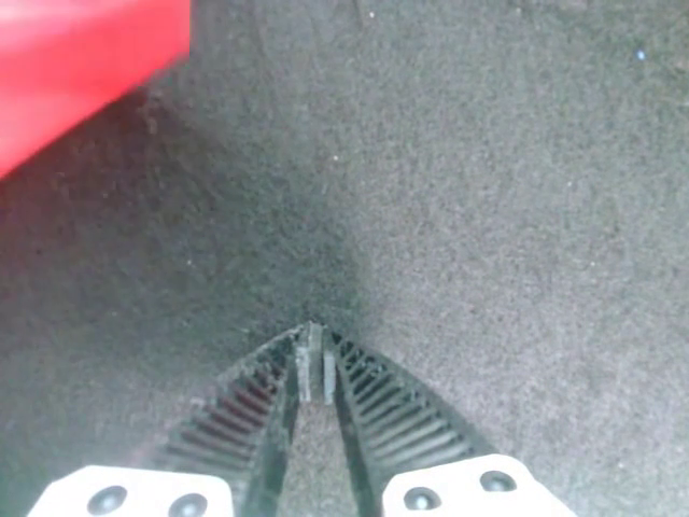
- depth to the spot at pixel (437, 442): 8.9 cm.
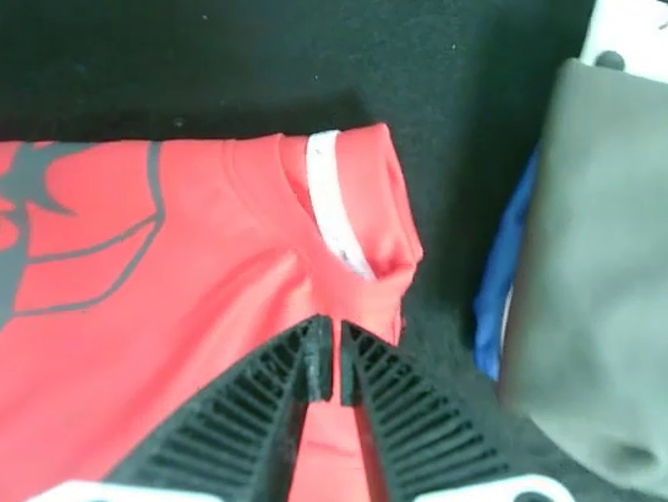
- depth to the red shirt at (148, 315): 20.9 cm.
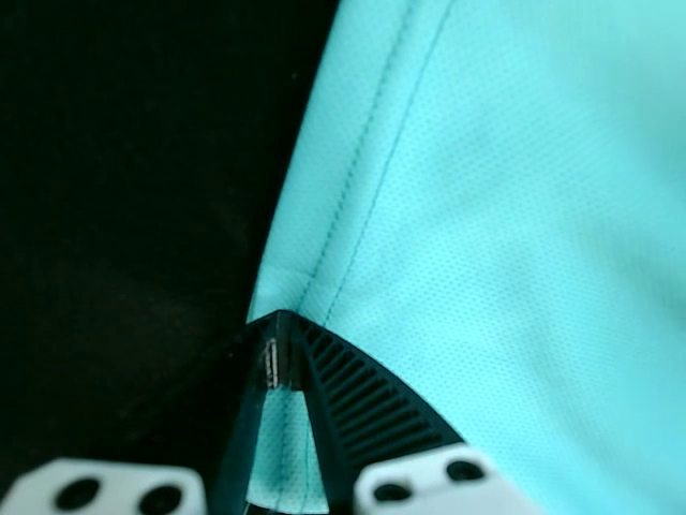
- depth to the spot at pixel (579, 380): 15.4 cm.
